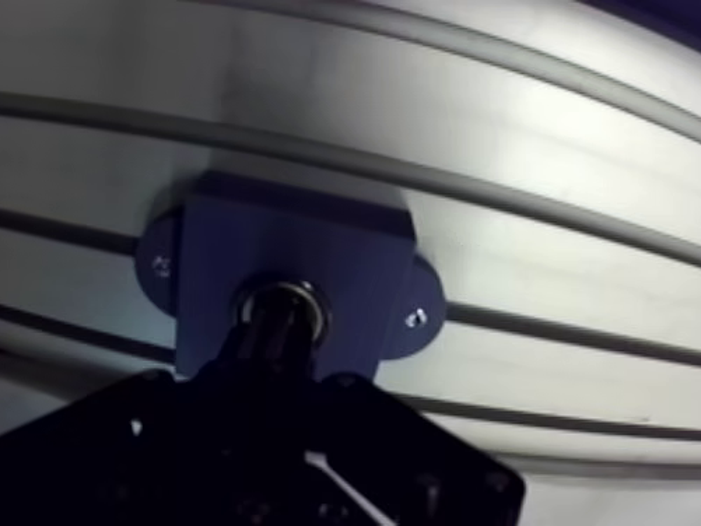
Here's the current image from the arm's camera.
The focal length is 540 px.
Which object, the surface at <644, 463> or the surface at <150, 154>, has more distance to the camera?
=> the surface at <644, 463>
